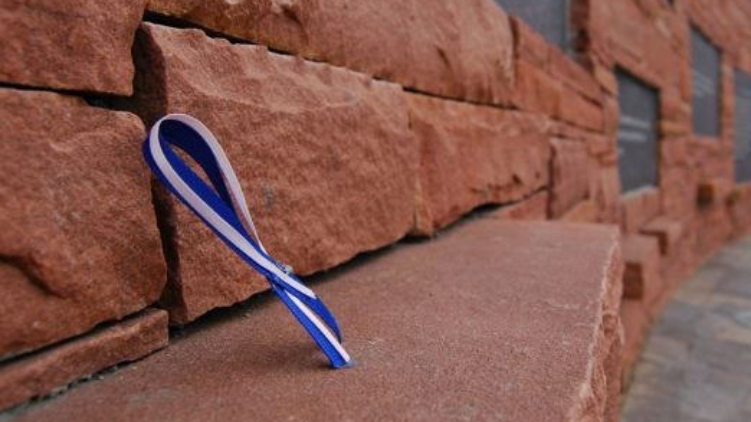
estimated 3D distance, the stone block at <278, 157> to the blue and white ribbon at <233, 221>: 6.9 centimetres
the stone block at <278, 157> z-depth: 32.5 centimetres
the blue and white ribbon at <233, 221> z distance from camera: 26.1 centimetres
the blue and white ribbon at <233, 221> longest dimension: 12.1 centimetres
